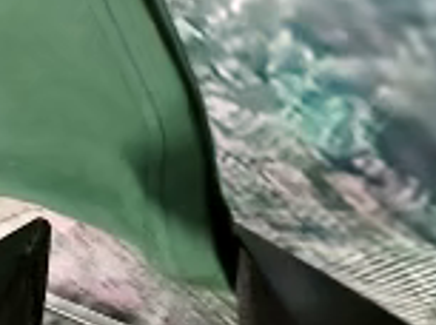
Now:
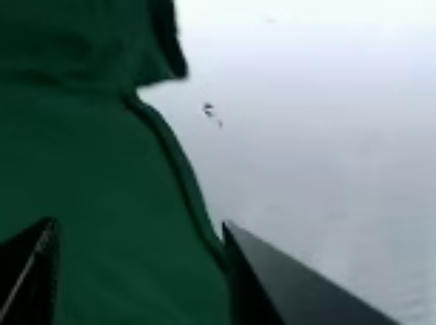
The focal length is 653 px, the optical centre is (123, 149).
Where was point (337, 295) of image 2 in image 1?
on the gripper
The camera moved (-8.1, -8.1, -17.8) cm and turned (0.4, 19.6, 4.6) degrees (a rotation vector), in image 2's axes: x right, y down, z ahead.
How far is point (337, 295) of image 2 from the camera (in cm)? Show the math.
In image 1: it moves with the camera, so can't triangulate
Depth ≈ 16.4 cm
